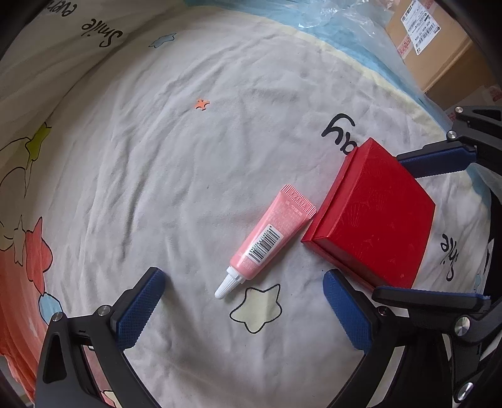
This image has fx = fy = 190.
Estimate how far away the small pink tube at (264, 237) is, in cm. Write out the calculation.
Actual size: about 7.7 cm
Opposite edges: (214, 294), (303, 195)
Size in pixels = sqrt((303 - 214)^2 + (294 - 195)^2) = 133 px
Distance = focal length * actual size / size in pixels = 190 * 7.7 / 133 = 11.0 cm
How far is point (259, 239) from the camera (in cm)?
10.2
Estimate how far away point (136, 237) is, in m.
0.112
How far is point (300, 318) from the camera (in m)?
0.104
